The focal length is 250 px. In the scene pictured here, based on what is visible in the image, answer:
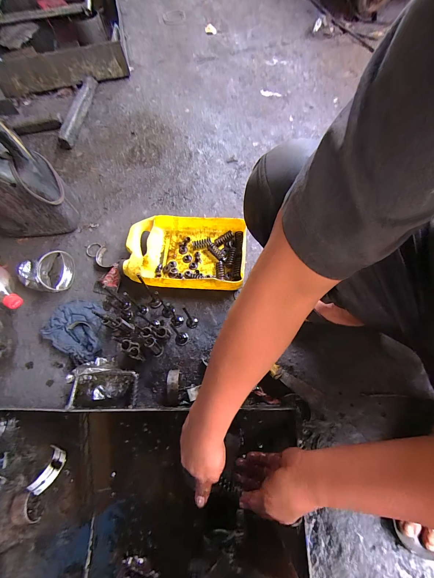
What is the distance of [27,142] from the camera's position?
841 mm

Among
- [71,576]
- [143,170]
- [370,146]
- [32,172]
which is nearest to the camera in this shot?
[370,146]

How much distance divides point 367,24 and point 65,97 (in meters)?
1.254

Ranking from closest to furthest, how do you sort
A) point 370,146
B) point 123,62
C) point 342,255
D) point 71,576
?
1. point 370,146
2. point 342,255
3. point 71,576
4. point 123,62

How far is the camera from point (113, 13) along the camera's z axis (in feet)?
3.662

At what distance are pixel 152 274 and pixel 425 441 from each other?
1.892 feet

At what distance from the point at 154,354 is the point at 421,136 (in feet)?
1.793

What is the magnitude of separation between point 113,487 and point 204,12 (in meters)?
1.666

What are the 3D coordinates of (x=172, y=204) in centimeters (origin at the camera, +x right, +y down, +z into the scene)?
(-12.9, -24.3, 72.3)

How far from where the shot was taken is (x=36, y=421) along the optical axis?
0.512 metres

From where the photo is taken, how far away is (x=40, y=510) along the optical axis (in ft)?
1.496

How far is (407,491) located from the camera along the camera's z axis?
244 millimetres

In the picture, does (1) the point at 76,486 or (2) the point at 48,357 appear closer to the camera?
(1) the point at 76,486

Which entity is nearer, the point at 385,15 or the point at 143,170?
the point at 143,170

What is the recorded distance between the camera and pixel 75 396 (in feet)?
1.630

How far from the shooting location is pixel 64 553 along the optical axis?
16.95 inches

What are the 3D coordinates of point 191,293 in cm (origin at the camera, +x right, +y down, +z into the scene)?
(-6.2, 1.1, 60.8)

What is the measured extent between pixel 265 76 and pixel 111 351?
1.102 metres

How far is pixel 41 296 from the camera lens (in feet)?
2.065

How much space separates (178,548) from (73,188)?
0.873 meters

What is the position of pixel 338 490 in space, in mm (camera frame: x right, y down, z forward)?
(132, 218, 274)

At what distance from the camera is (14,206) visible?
1.945 feet

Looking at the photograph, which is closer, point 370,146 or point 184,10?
point 370,146
